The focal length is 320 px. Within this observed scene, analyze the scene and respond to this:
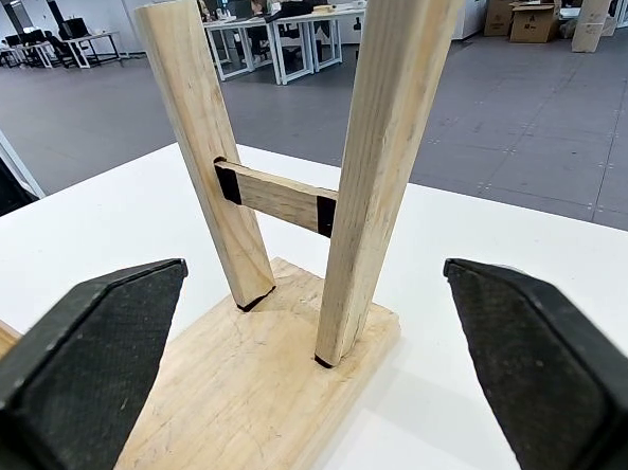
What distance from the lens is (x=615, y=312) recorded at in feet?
0.81

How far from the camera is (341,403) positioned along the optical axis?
0.669ft

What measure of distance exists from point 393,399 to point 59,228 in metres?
0.52

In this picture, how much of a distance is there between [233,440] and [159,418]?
2.15 inches

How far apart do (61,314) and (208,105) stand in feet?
0.56

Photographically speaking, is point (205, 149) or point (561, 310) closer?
point (561, 310)

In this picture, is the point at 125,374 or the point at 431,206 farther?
the point at 431,206

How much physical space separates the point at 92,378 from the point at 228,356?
18.5 centimetres

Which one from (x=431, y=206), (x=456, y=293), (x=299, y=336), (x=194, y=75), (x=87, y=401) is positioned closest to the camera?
(x=87, y=401)

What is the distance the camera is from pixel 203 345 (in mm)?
244

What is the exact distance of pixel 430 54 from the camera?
108mm

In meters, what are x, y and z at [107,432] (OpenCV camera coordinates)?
(-0.041, 0.039, 0.063)

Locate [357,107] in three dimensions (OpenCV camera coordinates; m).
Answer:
(0.015, -0.045, 0.116)

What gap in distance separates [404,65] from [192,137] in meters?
0.14

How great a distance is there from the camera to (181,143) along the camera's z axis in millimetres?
206

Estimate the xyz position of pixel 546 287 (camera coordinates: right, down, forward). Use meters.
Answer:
(0.048, 0.011, 0.066)

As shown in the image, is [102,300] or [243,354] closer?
[102,300]

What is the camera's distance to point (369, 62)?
105mm

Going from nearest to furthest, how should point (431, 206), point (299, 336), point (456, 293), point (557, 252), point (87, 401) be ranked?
1. point (87, 401)
2. point (456, 293)
3. point (299, 336)
4. point (557, 252)
5. point (431, 206)

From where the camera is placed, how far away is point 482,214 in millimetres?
365

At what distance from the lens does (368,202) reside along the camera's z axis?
13.4 centimetres

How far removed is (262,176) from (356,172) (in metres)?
0.08

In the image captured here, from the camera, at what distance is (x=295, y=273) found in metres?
0.30
